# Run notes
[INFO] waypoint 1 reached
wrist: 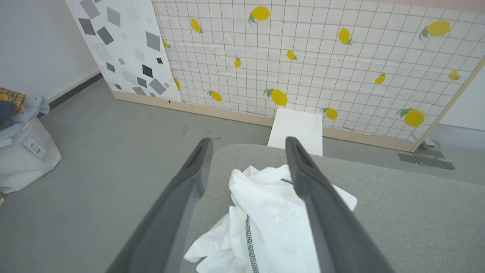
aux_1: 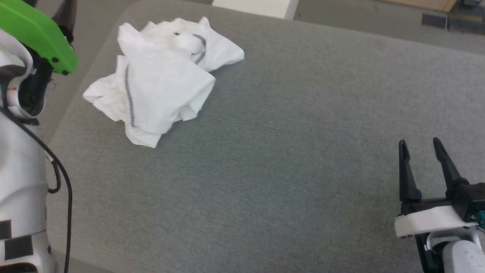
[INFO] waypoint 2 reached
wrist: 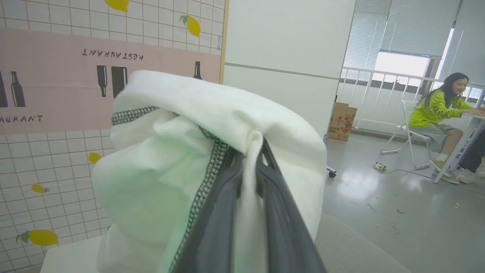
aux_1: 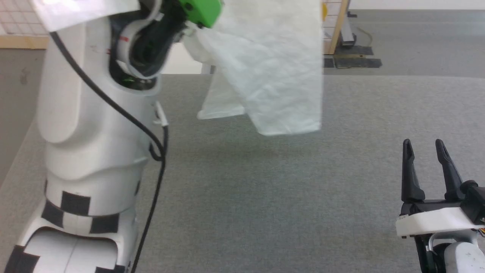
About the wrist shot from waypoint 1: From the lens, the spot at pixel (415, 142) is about 84.4cm away.
